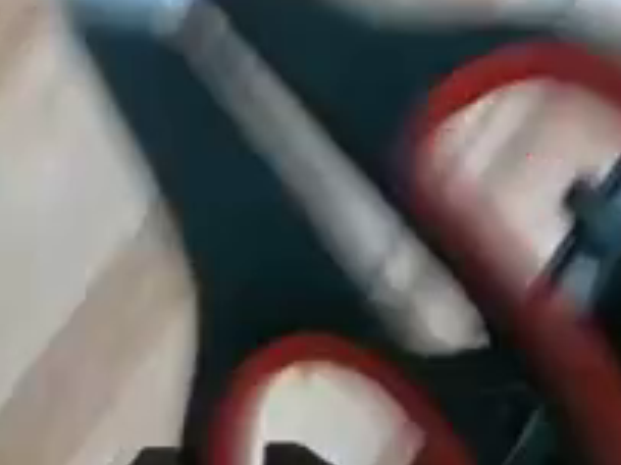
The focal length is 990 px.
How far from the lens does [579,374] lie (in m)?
0.101

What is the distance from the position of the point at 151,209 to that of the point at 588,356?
0.362m

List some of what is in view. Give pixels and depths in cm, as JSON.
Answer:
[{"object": "red-handled scissors", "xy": [549, 344], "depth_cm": 10.0}]

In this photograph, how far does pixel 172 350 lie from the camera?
0.467 m

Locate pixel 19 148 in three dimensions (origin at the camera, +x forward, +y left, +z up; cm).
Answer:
(40.5, 12.1, 3.5)

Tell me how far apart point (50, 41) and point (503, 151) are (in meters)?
0.277

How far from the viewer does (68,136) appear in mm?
418

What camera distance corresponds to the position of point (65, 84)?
41.4 cm

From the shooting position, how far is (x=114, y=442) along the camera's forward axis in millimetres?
455

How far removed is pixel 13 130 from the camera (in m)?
0.403

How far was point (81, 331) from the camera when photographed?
1.430ft

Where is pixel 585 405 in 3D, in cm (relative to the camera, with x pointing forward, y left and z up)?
(10.4, -2.7, -1.8)

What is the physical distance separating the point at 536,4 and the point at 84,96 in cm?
27.5

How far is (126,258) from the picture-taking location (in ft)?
1.458
